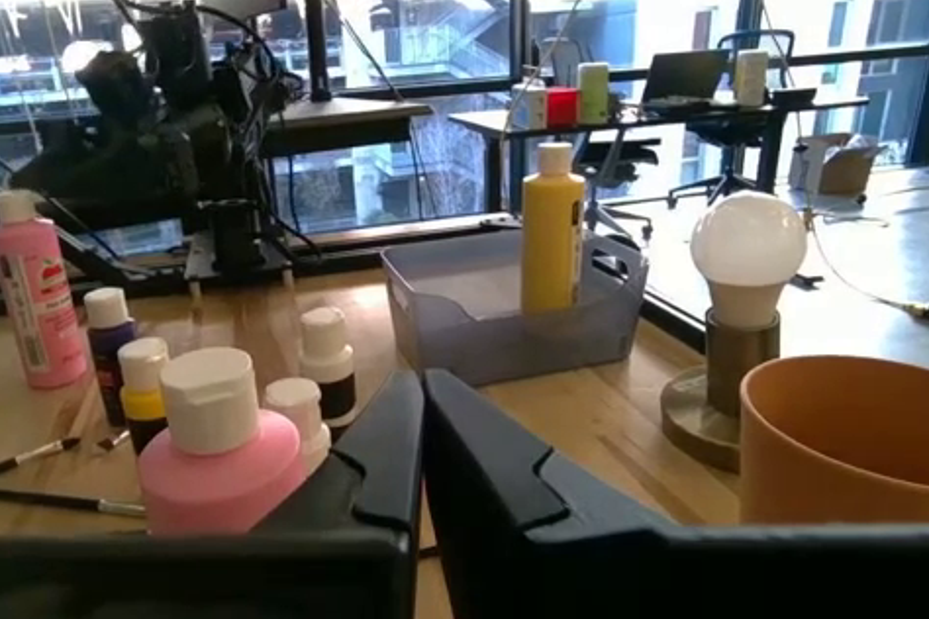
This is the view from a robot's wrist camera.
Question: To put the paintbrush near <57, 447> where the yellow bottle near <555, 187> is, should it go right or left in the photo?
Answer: right

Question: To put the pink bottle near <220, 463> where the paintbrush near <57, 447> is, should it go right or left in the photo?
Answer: left

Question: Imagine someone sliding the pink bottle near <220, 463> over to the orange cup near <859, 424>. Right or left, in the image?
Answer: right

